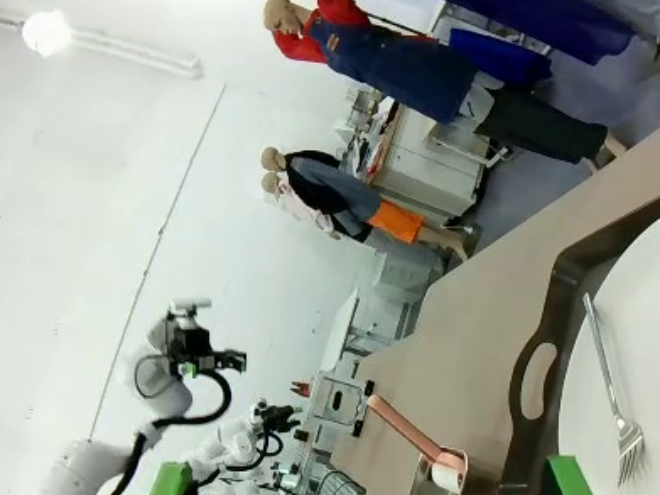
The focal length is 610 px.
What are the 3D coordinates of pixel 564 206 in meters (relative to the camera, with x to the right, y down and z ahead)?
(0.296, -0.055, 0.743)

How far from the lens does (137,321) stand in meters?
4.884

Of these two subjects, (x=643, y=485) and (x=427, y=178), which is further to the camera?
(x=427, y=178)

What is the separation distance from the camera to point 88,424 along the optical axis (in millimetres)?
4727

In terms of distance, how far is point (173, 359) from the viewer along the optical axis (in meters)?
1.139

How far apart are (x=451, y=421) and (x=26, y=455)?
4.773 meters

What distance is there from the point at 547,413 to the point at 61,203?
4.998 m

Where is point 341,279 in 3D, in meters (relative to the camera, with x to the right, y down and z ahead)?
(0.100, 0.272, 5.258)

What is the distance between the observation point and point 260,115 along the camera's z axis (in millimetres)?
5300

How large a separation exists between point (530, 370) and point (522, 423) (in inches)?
3.97

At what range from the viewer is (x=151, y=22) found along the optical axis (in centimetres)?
469.2

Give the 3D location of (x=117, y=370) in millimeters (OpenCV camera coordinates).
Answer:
(-1765, 980, 4808)

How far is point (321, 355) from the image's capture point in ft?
16.910

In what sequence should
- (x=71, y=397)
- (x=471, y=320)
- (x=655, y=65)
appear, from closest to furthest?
(x=471, y=320) → (x=655, y=65) → (x=71, y=397)

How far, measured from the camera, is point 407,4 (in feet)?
11.763

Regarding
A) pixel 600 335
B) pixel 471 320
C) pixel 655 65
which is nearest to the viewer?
pixel 600 335

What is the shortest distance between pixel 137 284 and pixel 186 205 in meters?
0.773

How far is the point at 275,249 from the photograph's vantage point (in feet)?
16.999

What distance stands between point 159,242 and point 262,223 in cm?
88.0

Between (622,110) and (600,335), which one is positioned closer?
(600,335)

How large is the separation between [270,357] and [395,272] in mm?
1300

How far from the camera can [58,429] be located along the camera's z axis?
4648 millimetres
